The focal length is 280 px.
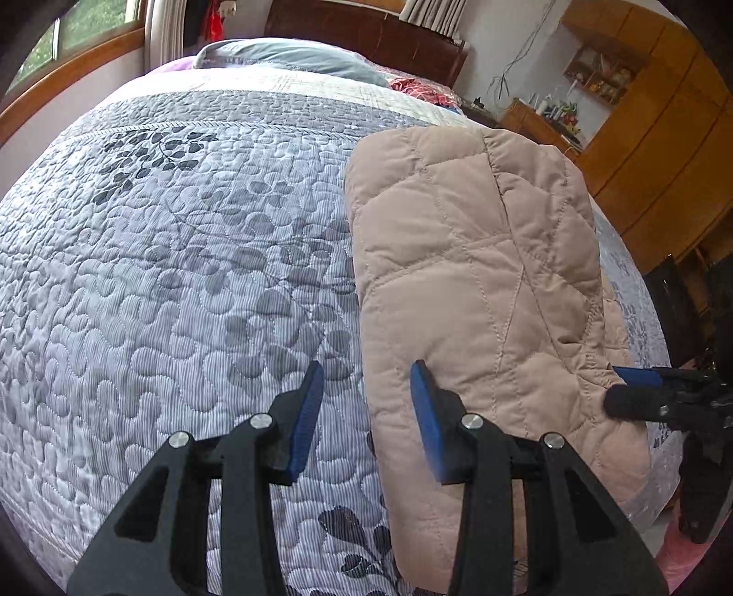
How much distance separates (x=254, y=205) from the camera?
227 millimetres

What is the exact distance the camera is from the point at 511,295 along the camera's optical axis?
0.132m

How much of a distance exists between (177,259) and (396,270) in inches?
6.44

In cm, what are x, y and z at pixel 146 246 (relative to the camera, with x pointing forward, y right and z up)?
(17.5, -18.0, 4.6)

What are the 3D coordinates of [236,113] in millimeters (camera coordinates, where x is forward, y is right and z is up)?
(306, -187, 269)

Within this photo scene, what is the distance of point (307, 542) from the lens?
0.116 meters

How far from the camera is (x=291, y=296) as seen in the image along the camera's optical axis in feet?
0.633

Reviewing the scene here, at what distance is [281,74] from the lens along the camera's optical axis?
0.447 m

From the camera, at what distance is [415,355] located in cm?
13.4

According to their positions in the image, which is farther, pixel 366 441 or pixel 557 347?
pixel 366 441

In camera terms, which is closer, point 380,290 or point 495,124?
point 380,290

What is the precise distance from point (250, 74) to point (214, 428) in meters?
0.638

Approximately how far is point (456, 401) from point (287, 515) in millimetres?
119

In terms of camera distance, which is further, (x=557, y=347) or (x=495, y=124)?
(x=495, y=124)

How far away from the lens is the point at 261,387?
0.513 ft

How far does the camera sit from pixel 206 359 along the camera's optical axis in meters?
0.153

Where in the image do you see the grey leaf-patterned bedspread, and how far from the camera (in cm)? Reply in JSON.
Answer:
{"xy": [183, 252], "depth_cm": 18.4}

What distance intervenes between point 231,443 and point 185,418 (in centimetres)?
10.1
